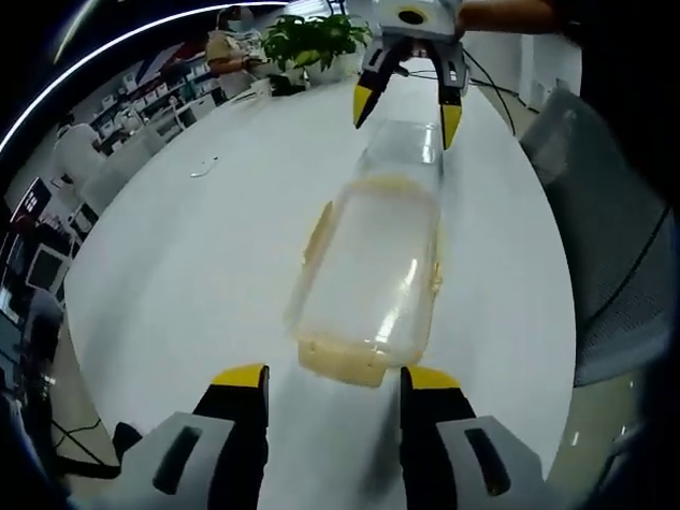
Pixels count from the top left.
> I'd like to know the distance between the spot at pixel (378, 127) and the spot at pixel (287, 239). Use inches.
My estimate is 10.7 inches.
> Depth of the spot at pixel (378, 127) from the viewer (inches)?
The depth is 13.8 inches.
> distance from camera to the spot at pixel (417, 176) (inches)?
About 10.0 inches.
> For this image, determine the depth of the spot at pixel (429, 293). Use inches.
Somewhere near 6.6 inches.
